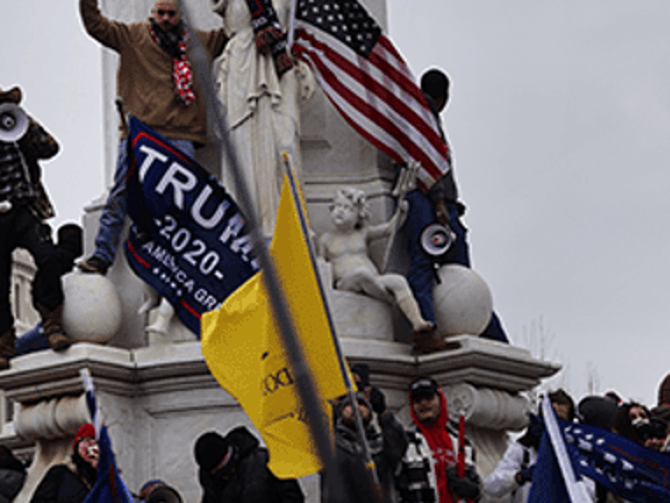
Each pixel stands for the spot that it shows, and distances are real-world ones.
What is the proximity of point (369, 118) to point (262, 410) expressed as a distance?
196 inches

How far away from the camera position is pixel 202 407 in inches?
554

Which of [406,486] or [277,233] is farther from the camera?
[406,486]

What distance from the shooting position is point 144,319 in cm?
1449

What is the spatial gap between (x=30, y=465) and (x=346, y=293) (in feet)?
7.78

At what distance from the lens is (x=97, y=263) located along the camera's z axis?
571 inches

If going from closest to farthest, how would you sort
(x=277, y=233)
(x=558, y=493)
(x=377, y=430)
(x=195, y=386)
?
1. (x=558, y=493)
2. (x=277, y=233)
3. (x=377, y=430)
4. (x=195, y=386)

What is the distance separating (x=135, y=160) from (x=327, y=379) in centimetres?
476

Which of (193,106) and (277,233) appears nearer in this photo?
(277,233)

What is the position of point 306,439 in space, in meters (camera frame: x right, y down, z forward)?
(-0.13, 0.83, 9.59)

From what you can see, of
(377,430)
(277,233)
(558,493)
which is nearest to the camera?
(558,493)

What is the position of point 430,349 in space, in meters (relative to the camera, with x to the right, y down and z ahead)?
(0.62, 0.64, 14.24)

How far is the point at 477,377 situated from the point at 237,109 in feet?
7.73

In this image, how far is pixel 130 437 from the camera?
14.1m

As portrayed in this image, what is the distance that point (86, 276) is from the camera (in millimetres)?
14397

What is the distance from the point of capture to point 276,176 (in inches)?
563

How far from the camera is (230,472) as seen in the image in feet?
38.9

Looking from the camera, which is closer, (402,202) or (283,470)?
(283,470)

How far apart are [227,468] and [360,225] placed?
3130 mm

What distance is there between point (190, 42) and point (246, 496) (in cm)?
758

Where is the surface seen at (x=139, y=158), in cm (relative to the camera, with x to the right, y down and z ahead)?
(-120, -57, 1333)

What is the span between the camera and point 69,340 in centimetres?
1414

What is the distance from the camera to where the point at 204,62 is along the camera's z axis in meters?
4.04
